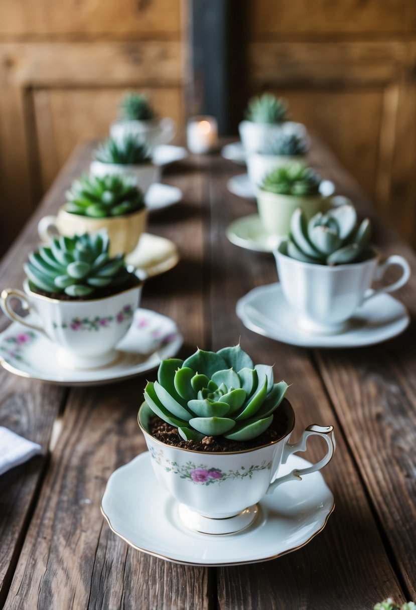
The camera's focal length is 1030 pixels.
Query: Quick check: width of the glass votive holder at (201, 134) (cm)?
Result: 5.4 centimetres
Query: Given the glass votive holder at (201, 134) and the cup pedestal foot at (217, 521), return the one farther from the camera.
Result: The glass votive holder
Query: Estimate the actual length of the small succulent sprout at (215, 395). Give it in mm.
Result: 84 millimetres
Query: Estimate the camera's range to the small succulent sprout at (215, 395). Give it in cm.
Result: 61.9 centimetres
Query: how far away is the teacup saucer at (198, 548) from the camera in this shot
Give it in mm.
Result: 619 millimetres
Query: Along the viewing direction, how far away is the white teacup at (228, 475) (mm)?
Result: 610 millimetres
